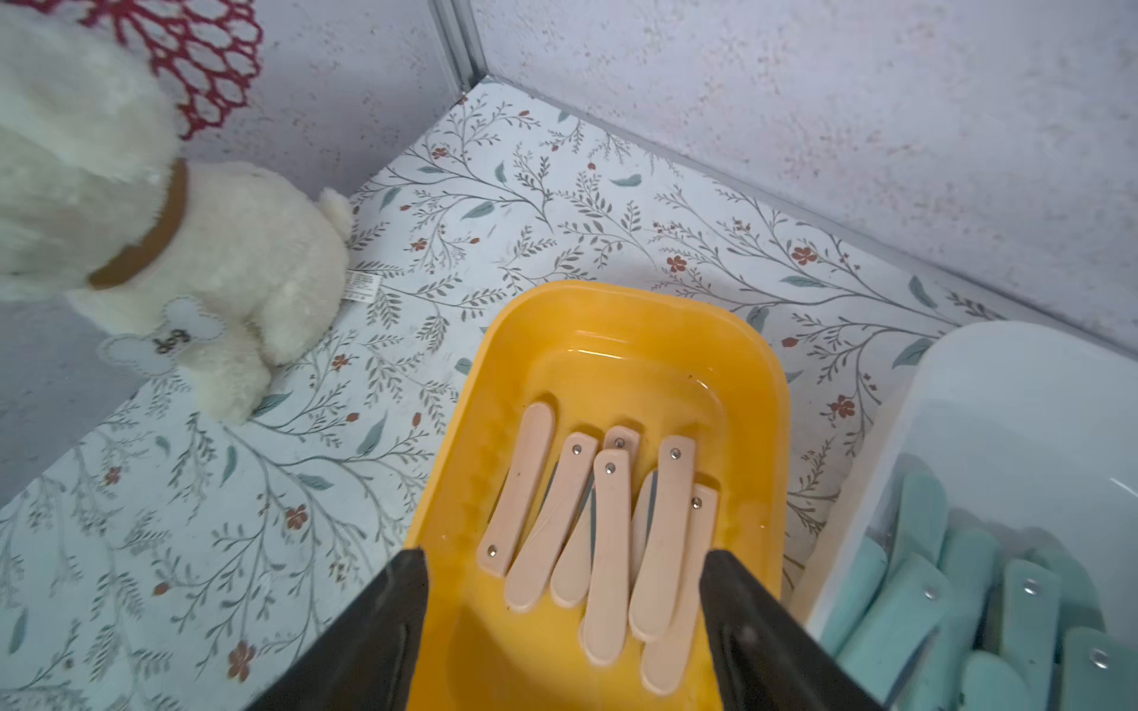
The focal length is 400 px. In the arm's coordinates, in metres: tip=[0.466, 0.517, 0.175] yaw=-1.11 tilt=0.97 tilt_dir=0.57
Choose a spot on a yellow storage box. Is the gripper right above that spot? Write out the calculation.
Yellow storage box: at (615, 295)
Going straight down, the gripper lands at: (603, 577)
Offset right in the image ≈ 0.015 m
Offset up in the image ≈ 0.136 m
Image right, in the arm's axes = (cos(yaw), sin(yaw)) = (cos(-1.11), sin(-1.11)) = (0.445, -0.896)
Image up, in the arm's axes = (-sin(yaw), cos(yaw)) = (0.896, 0.445)
Move = offset right * image right + offset up * image up = 0.015 * (0.445, -0.896) + 0.136 * (0.896, 0.445) = (0.129, 0.047) m
New position = tip + move = (0.466, 0.517) + (0.129, 0.047) = (0.595, 0.564) m
Distance to move = sqrt(0.129^2 + 0.047^2) = 0.137 m
Lined up (within 0.02 m)? 0.137 >= 0.02, so no
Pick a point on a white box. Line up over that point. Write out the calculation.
White box: at (1016, 382)
Going straight down, the gripper lands at: (603, 577)
Offset right in the image ≈ 0.226 m
Offset up in the image ≈ 0.089 m
Image right, in the arm's axes = (cos(yaw), sin(yaw)) = (cos(-1.11), sin(-1.11)) = (0.445, -0.896)
Image up, in the arm's axes = (-sin(yaw), cos(yaw)) = (0.896, 0.445)
Move = offset right * image right + offset up * image up = 0.226 * (0.445, -0.896) + 0.089 * (0.896, 0.445) = (0.180, -0.163) m
New position = tip + move = (0.466, 0.517) + (0.180, -0.163) = (0.646, 0.354) m
Distance to move = sqrt(0.180^2 + (-0.163)^2) = 0.243 m
Lined up before moving (within 0.02 m)? 0.243 >= 0.02, so no
